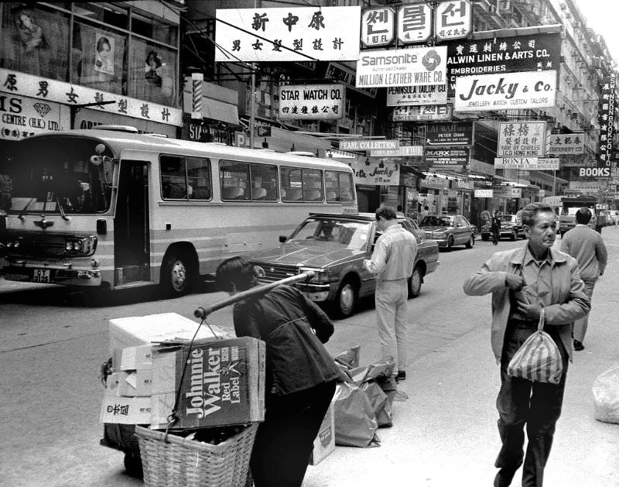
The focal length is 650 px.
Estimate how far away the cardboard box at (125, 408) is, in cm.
322.5
